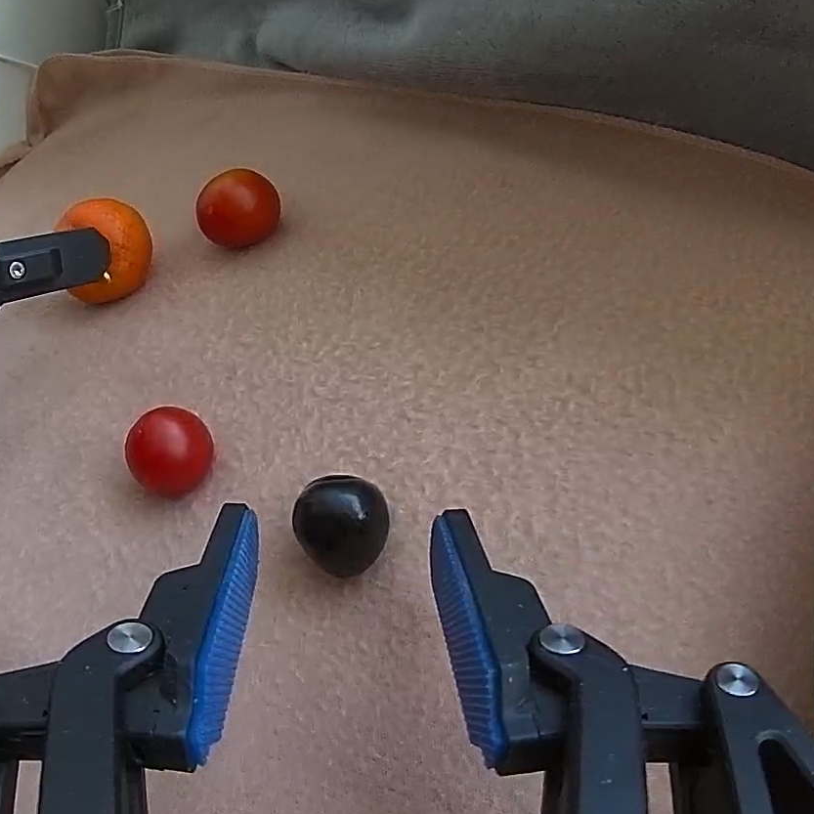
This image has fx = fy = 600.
Hey, how wide's the dark fruit @ (341,515) (cm)? Roughly is fine. -> Around 2cm
What's the depth to the dark fruit @ (341,515) (cm)? Roughly is fine. -> Around 13cm
what is distance between the dark fruit @ (341,515) and the tan blanket @ (613,339)
Use cm. Roughly is fine. -> Around 9cm
